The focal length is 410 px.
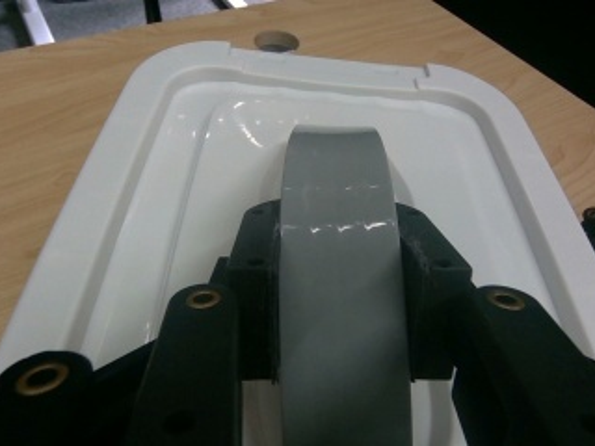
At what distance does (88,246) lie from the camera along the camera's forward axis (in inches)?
4.27

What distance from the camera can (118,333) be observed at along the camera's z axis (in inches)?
4.14

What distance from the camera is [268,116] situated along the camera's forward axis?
17.5 centimetres

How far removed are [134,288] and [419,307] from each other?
7.9 centimetres

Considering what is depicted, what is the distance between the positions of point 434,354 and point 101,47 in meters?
0.448

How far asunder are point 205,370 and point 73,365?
0.069ft

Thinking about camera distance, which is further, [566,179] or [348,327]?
[566,179]

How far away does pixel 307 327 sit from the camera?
3.21 inches

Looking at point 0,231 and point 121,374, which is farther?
point 0,231

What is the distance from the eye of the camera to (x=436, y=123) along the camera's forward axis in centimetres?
18.0

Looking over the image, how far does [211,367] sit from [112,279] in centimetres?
7.1

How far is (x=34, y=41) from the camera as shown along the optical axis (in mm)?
1418

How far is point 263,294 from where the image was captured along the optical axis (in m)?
0.078

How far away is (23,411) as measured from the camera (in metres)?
0.051

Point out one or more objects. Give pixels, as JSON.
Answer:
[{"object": "grey arched handle", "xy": [337, 177]}, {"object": "lid", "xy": [131, 196]}]

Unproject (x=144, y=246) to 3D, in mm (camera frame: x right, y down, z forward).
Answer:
(-48, 7, 126)

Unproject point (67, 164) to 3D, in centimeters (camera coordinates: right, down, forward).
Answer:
(-17.7, -4.5, 30.8)

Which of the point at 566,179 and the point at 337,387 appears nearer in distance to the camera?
the point at 337,387
